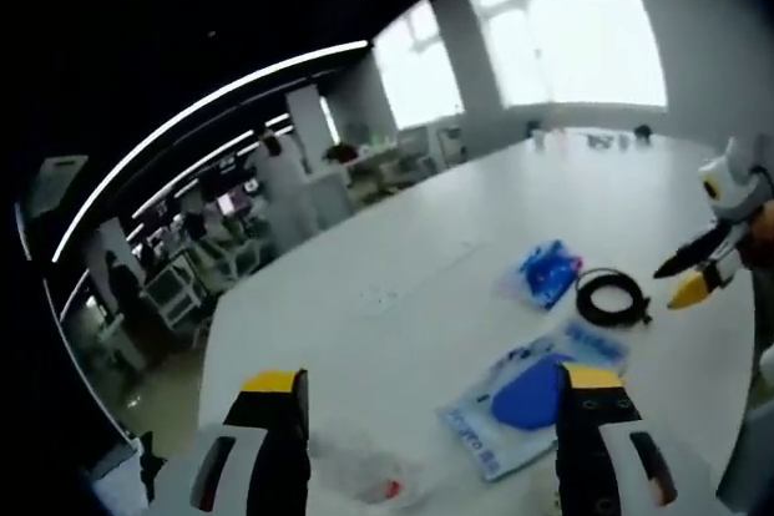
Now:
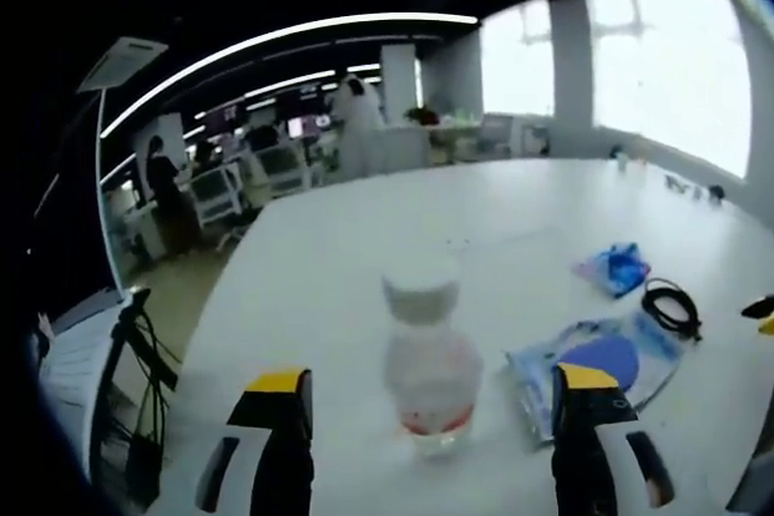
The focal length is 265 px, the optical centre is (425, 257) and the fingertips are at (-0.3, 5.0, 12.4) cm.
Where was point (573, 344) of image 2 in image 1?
[506, 380]
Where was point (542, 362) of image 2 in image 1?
[477, 406]
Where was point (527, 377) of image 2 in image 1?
[462, 427]
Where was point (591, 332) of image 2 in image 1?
[522, 359]
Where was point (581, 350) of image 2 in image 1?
[513, 386]
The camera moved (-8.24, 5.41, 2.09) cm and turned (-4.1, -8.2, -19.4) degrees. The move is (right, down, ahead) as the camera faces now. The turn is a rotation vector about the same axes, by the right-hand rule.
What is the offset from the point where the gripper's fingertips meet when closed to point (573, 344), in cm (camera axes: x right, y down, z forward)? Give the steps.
Match in image 1: (506, 380)
Lens distortion: too large to triangulate
Depth by eye ≈ 25.1 cm
Right of the camera ≈ 16.5 cm
Down from the camera ≈ 9.7 cm
From the fingertips = (right, down, depth) − fingertips = (16.5, 9.7, 25.1) − (-0.3, 5.0, 12.4) = (16.8, 4.7, 12.7) cm
Between the fingers? no
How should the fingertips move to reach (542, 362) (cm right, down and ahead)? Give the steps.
Match in image 1: (477, 406)
Lens distortion: too large to triangulate
Depth by eye ≈ 23.7 cm
Right of the camera ≈ 12.0 cm
Down from the camera ≈ 10.7 cm
From the fingertips = (right, down, depth) − fingertips = (12.0, 10.7, 23.7) − (-0.3, 5.0, 12.4) = (12.3, 5.7, 11.3) cm
Between the fingers? no
